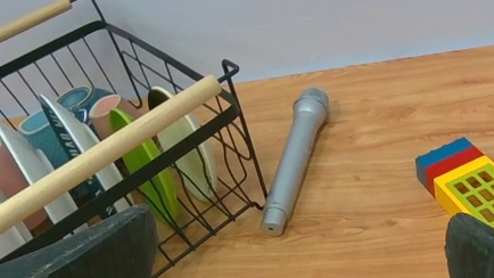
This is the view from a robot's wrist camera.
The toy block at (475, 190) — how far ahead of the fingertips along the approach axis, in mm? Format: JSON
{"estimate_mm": 206}

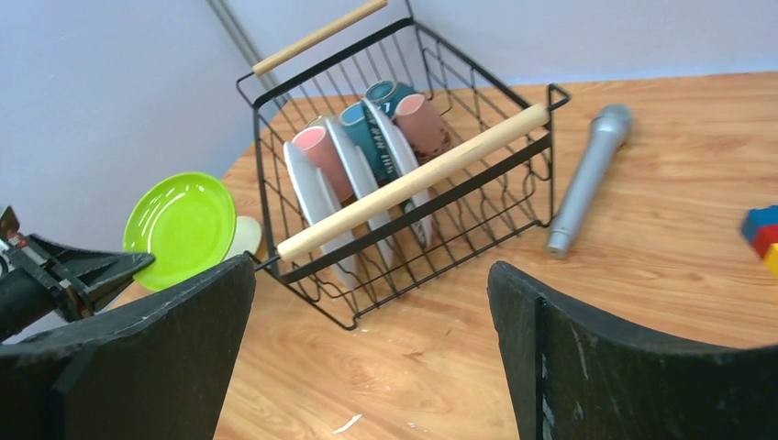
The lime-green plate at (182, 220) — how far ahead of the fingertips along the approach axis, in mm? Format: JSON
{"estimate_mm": 234}

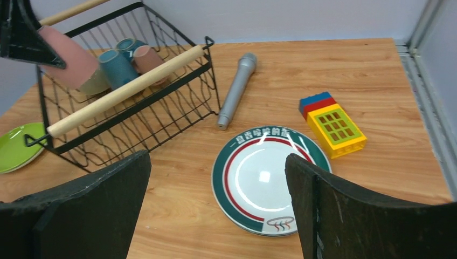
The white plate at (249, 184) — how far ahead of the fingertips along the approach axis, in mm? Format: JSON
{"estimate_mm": 104}

